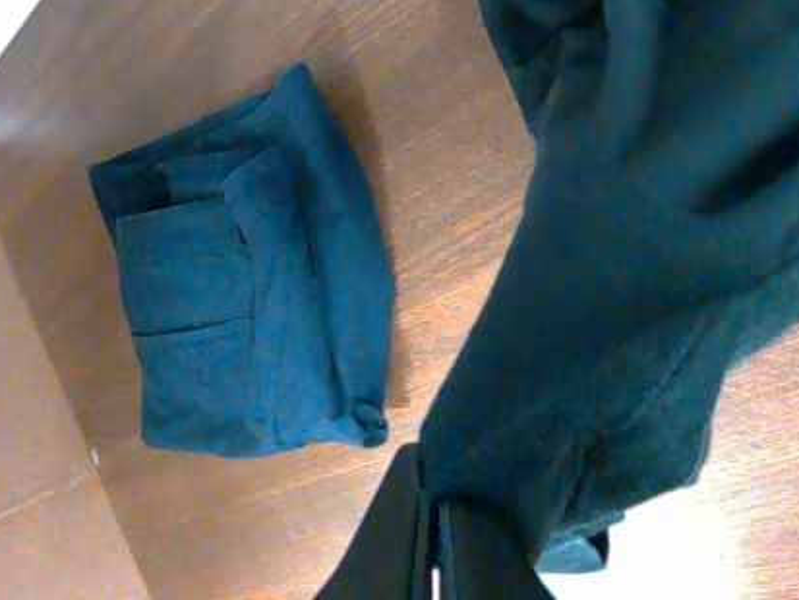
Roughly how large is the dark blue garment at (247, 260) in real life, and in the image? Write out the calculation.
Physical size ≈ 26.2 cm
Opposite edges: (217, 112), (286, 448)
Apparent size = sqrt((286 - 217)^2 + (448 - 112)^2) = 343 px
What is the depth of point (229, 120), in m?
0.48
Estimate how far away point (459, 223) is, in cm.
41.5
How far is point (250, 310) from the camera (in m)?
0.48
